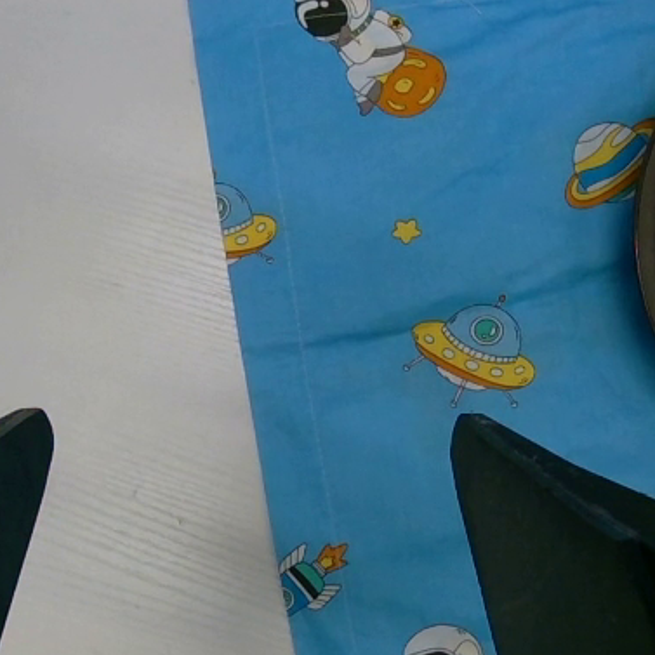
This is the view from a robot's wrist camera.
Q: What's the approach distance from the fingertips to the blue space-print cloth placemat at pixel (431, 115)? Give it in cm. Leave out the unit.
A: 20.2
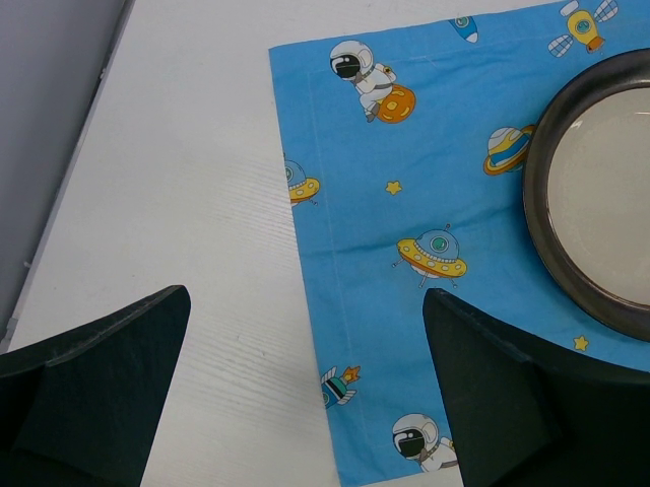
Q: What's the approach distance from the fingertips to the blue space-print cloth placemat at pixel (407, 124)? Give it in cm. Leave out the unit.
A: 20.5
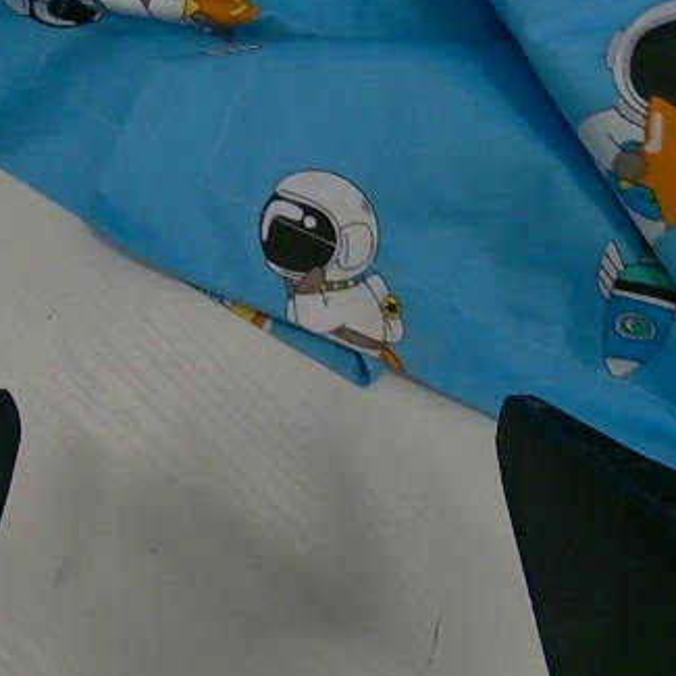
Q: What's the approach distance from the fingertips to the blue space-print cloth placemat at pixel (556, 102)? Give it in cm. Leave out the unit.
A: 10.6
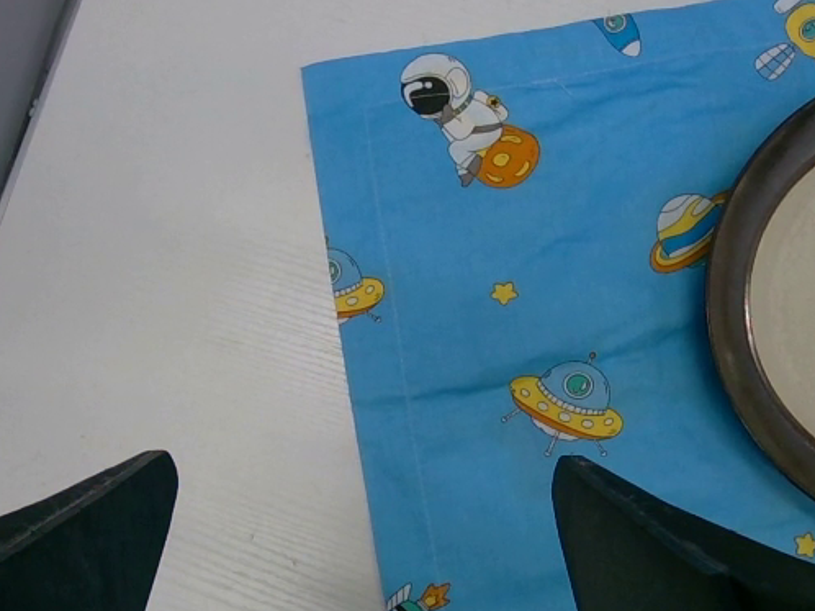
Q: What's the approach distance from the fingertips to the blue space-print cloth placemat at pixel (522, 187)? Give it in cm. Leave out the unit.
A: 20.4
